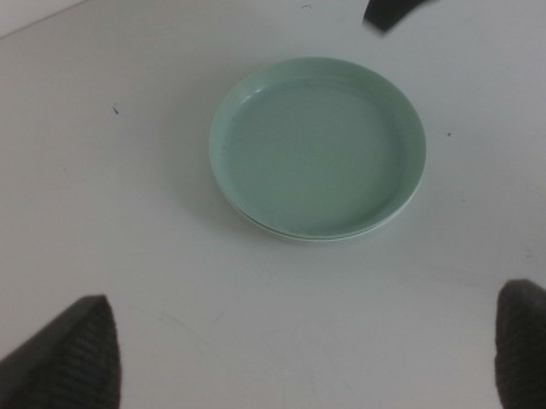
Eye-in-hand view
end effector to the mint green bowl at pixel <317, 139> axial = 0.430 meters
